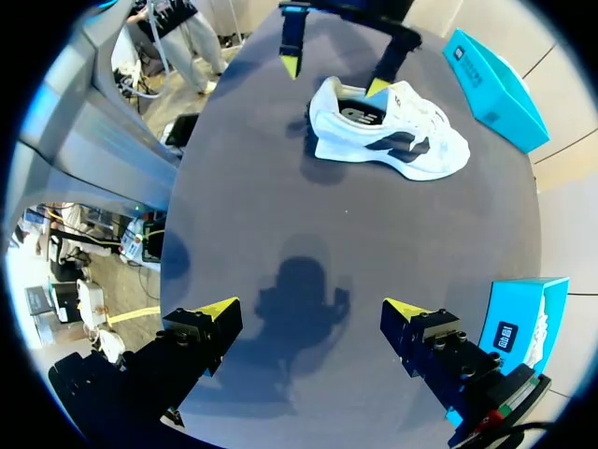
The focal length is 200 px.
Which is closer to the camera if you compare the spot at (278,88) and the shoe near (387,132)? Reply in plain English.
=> I'd say the shoe near (387,132).
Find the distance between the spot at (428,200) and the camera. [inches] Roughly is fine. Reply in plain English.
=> Roughly 11 in.
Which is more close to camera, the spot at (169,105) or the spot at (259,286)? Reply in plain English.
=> The closer one is the spot at (259,286).
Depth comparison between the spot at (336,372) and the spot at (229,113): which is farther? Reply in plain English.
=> I'd go with the spot at (229,113).
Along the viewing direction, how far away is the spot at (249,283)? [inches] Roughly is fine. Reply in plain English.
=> I'd estimate 11 in.
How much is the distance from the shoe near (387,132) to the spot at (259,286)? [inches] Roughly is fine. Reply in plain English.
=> Roughly 11 in in a straight line.
